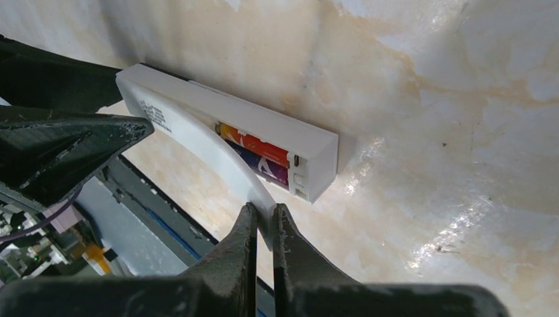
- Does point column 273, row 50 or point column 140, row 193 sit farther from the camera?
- point column 140, row 193
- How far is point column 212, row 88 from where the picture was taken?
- About 7.5 inches.
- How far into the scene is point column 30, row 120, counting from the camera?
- Approximately 6.6 inches.
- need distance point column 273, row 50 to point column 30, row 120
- Straight line: 5.0 inches.
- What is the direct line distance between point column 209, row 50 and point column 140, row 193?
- Estimated: 11.1 inches.
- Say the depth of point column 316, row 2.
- Around 4.8 inches.
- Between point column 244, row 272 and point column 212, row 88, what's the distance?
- I get 5.3 inches.
